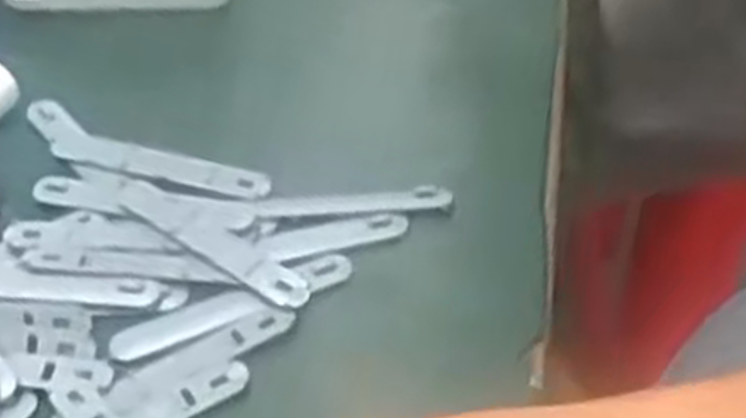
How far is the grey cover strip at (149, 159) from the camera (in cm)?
50.9
